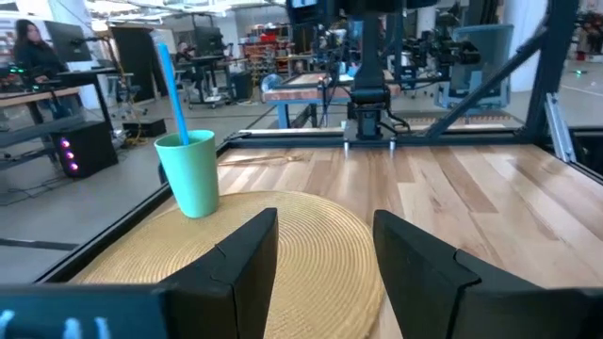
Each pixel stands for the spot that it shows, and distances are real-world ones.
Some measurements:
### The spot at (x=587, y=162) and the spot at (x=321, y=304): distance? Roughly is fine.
0.7 m

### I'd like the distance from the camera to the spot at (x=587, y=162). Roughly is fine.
0.6 m

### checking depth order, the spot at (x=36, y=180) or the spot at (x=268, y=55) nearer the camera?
the spot at (x=36, y=180)

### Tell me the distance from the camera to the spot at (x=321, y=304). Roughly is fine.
0.3 m

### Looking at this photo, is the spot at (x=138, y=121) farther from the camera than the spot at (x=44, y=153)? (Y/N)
Y

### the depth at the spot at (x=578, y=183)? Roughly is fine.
0.5 m

